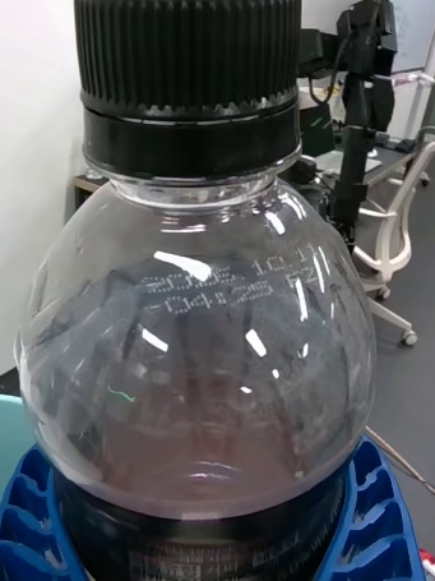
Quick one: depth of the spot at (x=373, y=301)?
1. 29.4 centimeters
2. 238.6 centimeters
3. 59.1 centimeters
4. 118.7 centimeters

2.

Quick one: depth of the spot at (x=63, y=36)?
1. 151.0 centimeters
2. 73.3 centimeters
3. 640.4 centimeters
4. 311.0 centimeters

1.

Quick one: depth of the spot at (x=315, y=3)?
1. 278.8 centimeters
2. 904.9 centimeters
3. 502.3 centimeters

1.

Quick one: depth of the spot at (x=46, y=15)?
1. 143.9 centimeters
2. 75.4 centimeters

1.

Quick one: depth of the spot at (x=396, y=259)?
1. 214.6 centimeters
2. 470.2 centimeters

1.

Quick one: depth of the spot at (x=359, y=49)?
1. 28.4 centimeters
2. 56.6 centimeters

2.

